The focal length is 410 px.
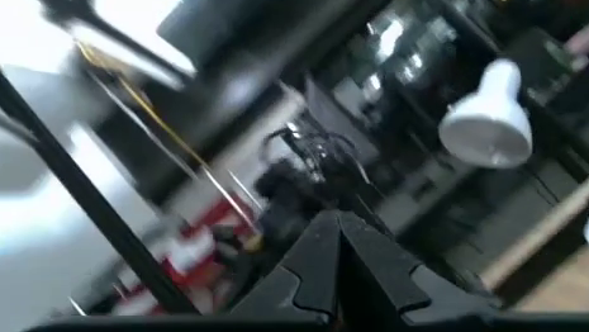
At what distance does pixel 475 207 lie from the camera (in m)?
3.121

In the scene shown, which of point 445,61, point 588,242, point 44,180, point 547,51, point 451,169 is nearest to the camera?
point 588,242

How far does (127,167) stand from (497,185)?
303.2 cm

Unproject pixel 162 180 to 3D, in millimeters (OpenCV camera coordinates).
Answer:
(-1125, 123, 3538)

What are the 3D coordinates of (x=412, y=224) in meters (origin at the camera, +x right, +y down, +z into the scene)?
(0.337, 0.167, 1.166)

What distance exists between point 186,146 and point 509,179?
102.34 inches

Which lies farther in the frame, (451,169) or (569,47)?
(569,47)

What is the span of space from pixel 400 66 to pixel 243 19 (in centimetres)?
138.4

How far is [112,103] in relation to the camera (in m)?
3.597

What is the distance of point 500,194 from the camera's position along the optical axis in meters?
3.082

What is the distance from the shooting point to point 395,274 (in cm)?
7.0

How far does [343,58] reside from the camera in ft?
11.506

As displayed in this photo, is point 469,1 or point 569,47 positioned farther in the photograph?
point 469,1

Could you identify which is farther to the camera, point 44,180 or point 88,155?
point 88,155

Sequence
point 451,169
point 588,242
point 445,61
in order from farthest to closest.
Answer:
1. point 445,61
2. point 451,169
3. point 588,242

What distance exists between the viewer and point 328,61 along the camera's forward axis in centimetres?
352.1

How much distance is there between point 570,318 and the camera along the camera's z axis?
0.034 metres

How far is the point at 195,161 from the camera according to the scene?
349.8cm

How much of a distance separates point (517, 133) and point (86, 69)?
132.28 inches

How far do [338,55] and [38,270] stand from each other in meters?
2.712

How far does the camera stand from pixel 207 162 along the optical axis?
3568mm

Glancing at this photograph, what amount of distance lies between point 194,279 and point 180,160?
1263mm

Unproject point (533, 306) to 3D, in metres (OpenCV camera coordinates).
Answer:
(0.386, 0.225, 0.651)
